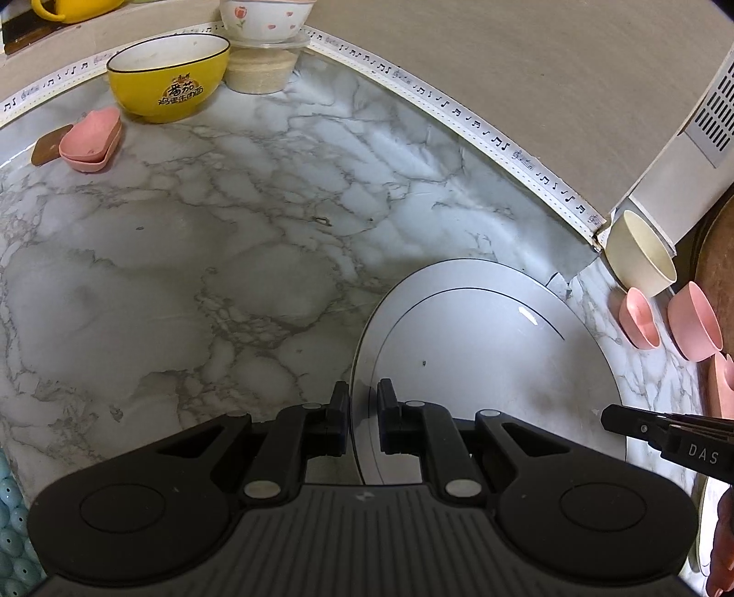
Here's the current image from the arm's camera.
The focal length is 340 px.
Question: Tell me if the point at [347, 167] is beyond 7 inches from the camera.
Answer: Yes

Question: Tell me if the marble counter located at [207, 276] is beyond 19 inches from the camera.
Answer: No

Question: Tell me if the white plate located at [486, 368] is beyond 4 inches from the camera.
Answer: Yes

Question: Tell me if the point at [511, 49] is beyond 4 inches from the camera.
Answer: Yes

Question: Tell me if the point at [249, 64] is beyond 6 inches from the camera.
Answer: Yes

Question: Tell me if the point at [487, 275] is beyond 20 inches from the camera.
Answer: No

